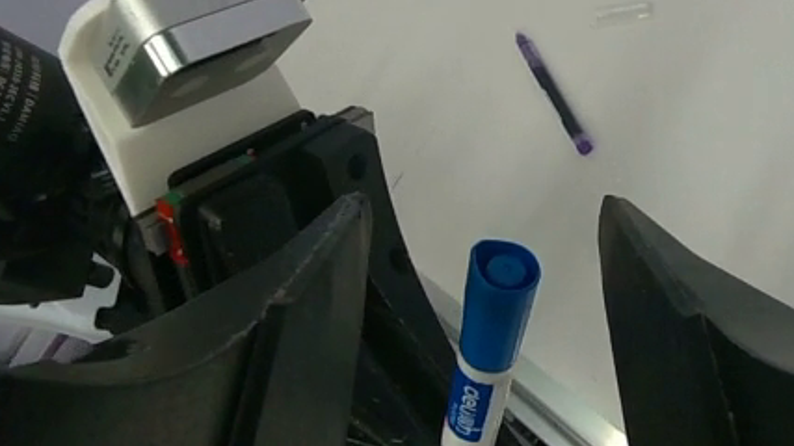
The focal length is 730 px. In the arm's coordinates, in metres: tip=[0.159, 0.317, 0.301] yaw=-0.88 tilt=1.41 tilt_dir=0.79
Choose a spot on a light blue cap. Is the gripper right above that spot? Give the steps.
Light blue cap: pixel (504, 270)
Spot straight below the gripper: (525, 239)
Gap right in the image ~ -0.005 m
Gap up in the image ~ -0.006 m
Image right, in the arm's axes = (cos(yaw), sin(yaw)) = (cos(-0.88), sin(-0.88)) = (0.637, -0.771)
Image up, in the arm's axes = (-sin(yaw), cos(yaw)) = (0.771, 0.637)
Move = gap right * image right + gap up * image up = -0.005 * (0.637, -0.771) + (-0.006) * (0.771, 0.637) = (-0.008, 0.000) m
Goal = tip + move = (0.159, 0.317) + (-0.008, 0.000) = (0.151, 0.317) m
Length of the move = sqrt((-0.008)**2 + 0.000**2) = 0.008 m
Lined up (within 0.02 m)? 0.008 < 0.02, so yes
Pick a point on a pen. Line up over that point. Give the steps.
Pen: pixel (582, 140)
Spot straight below the gripper: (525, 239)
Gap right in the image ~ -0.093 m (measured in the arm's xy plane; from this camera angle, the point appears right of the landing spot)
Gap up in the image ~ 0.164 m
Image right, in the arm's axes = (cos(yaw), sin(yaw)) = (cos(-0.88), sin(-0.88)) = (0.637, -0.771)
Image up, in the arm's axes = (-sin(yaw), cos(yaw)) = (0.771, 0.637)
Move = gap right * image right + gap up * image up = -0.093 * (0.637, -0.771) + 0.164 * (0.771, 0.637) = (0.067, 0.176) m
Goal = tip + move = (0.159, 0.317) + (0.067, 0.176) = (0.226, 0.493) m
Length of the move = sqrt(0.067**2 + 0.176**2) = 0.188 m
Lined up already (within 0.02 m)? 0.188 >= 0.02, so no
